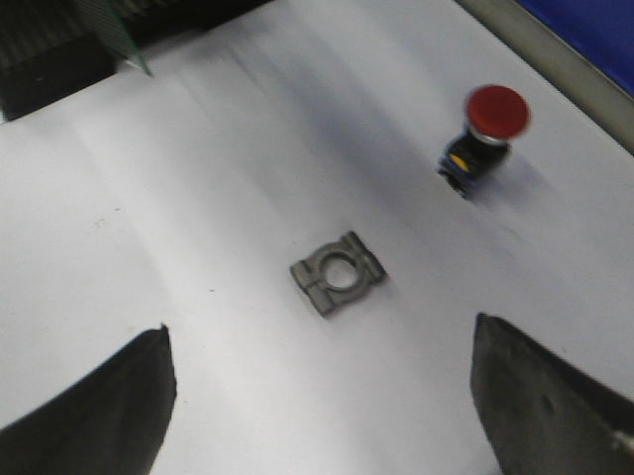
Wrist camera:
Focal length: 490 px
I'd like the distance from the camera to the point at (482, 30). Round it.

Roughly 17 in from the viewpoint.

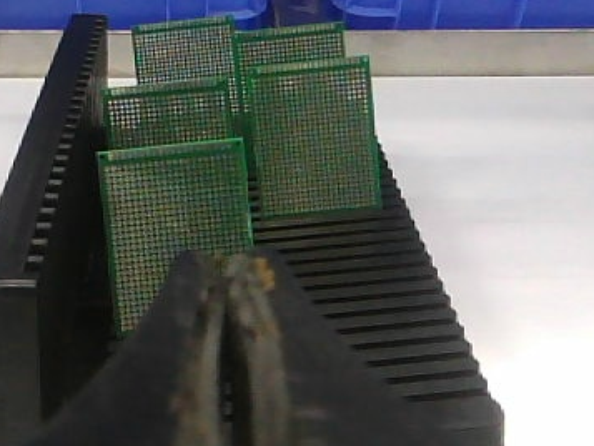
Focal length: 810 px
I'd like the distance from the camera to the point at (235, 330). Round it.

Roughly 4 in from the viewpoint.

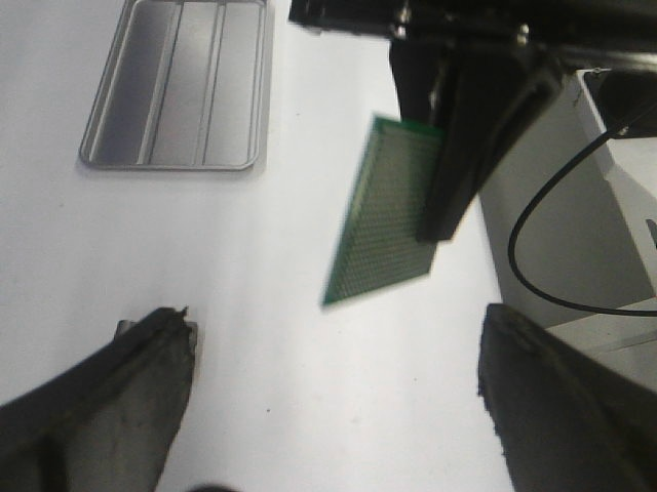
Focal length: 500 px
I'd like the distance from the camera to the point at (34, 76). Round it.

Roughly 18 in from the viewpoint.

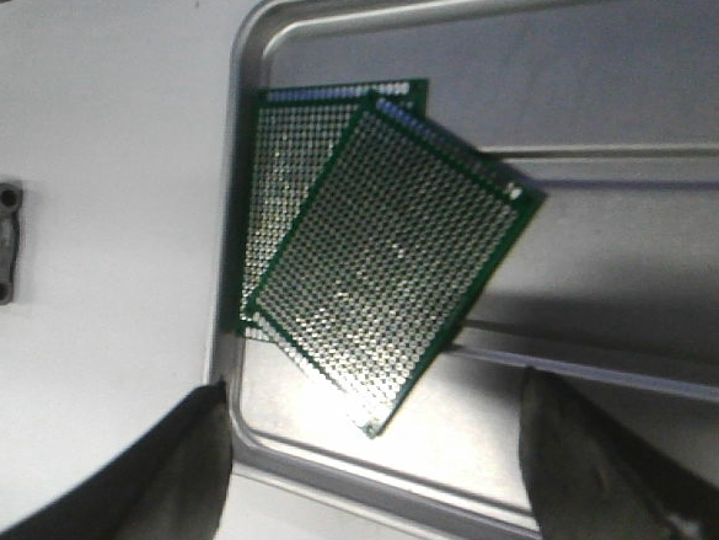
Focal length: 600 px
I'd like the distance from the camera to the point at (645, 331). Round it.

Roughly 6 in from the viewpoint.

